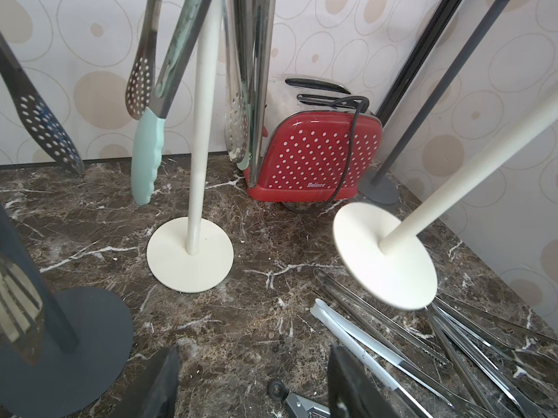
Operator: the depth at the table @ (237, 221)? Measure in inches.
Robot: 19.8 inches
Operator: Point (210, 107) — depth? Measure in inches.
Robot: 10.4 inches
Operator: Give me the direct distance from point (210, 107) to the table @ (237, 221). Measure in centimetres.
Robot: 26.8 centimetres
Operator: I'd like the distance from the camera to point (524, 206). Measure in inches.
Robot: 25.6 inches
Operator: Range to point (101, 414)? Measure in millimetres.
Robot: 261 millimetres
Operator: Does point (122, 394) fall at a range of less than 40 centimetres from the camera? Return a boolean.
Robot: true
